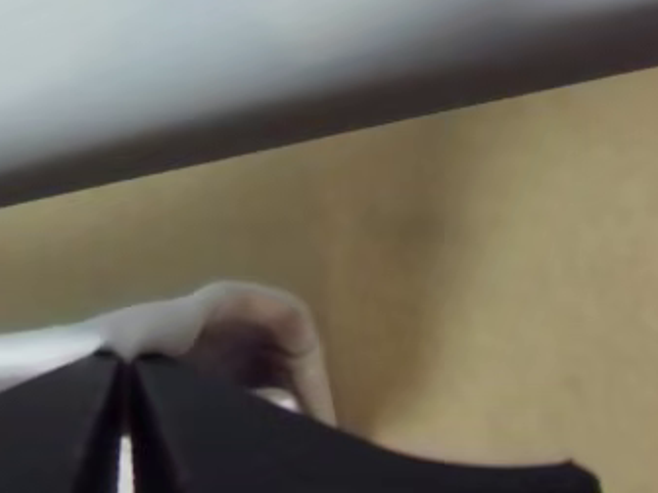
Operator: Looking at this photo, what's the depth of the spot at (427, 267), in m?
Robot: about 0.209 m
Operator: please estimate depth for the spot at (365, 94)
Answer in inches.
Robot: about 10.6 in
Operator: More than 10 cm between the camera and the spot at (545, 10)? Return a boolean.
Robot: true
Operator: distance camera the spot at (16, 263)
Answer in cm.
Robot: about 22.5 cm
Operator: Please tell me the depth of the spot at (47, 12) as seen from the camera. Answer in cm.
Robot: about 18.1 cm
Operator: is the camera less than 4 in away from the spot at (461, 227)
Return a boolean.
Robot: false
